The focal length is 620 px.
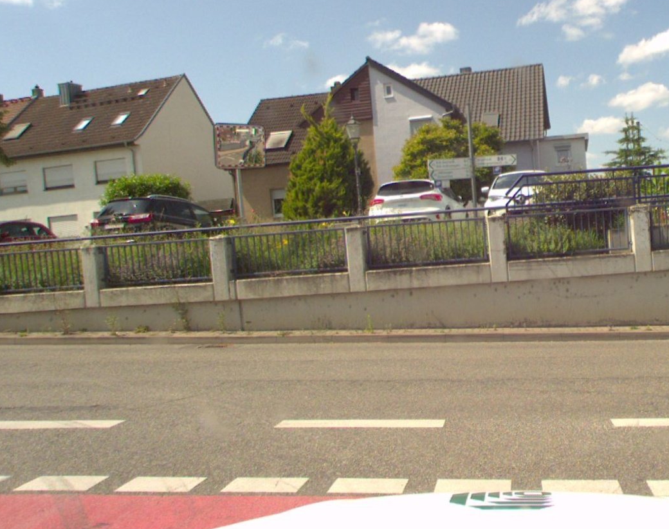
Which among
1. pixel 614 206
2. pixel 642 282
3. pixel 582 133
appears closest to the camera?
pixel 642 282

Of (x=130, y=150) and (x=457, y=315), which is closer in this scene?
(x=457, y=315)

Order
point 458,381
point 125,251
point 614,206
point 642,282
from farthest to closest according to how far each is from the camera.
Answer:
1. point 125,251
2. point 614,206
3. point 642,282
4. point 458,381

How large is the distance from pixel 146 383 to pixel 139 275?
5.00 metres

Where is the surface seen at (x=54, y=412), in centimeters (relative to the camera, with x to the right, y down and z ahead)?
(-264, 146, 718)

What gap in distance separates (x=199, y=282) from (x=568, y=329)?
700 cm

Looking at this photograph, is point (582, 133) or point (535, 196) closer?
point (535, 196)

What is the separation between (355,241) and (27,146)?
37174mm

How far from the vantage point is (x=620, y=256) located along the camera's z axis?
33.4 ft

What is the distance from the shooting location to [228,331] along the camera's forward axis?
12.4 meters

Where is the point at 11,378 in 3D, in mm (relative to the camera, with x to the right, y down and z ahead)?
(-3977, 1454, 9471)

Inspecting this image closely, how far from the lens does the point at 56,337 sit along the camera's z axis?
42.8ft

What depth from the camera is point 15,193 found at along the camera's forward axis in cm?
4391

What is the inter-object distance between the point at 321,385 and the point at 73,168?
123 feet

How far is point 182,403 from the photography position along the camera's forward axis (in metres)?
7.18

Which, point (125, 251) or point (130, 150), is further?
point (130, 150)

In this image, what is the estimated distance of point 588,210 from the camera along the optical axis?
10.4 metres

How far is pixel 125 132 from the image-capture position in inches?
1577

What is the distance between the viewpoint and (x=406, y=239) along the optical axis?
39.7 feet

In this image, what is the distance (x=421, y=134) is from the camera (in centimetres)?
2635

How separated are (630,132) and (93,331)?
47664mm

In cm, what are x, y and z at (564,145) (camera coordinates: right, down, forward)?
(1186, -609, 3023)

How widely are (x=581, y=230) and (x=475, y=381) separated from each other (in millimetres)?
4965
